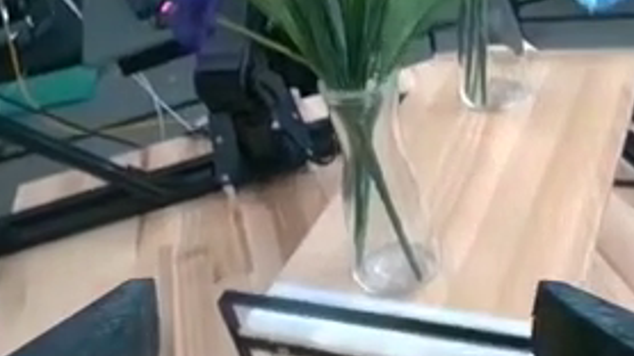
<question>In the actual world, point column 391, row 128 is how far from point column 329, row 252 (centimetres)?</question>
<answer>13 cm</answer>
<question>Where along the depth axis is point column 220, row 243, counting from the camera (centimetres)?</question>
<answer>83 cm</answer>
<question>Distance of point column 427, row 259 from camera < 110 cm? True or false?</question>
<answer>True</answer>
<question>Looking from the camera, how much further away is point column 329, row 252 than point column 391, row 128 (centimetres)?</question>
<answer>10 cm</answer>
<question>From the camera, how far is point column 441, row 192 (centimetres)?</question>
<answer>56 cm</answer>
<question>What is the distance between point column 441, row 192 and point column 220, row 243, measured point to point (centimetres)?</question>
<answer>34 cm</answer>
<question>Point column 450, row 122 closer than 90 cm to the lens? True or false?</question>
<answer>True</answer>
